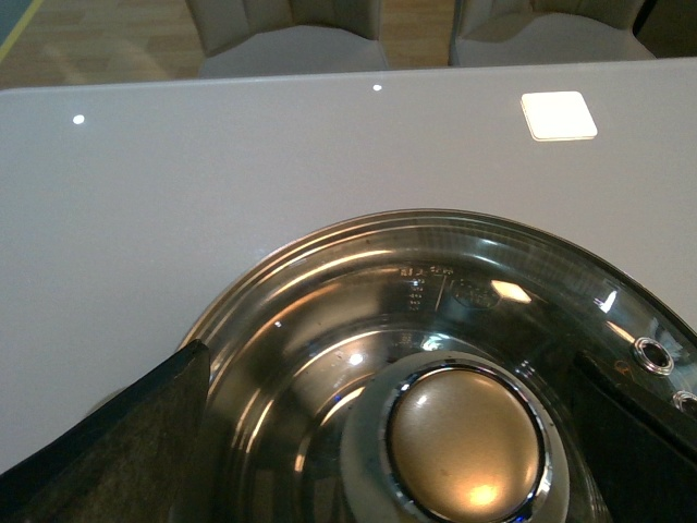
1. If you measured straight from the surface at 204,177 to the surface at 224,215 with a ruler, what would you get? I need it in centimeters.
I'd say 6.0 cm.
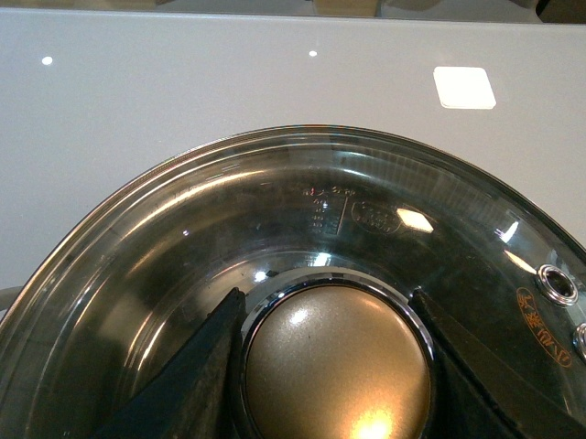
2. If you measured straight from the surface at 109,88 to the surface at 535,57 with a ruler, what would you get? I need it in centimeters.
I'd say 51.4 cm.
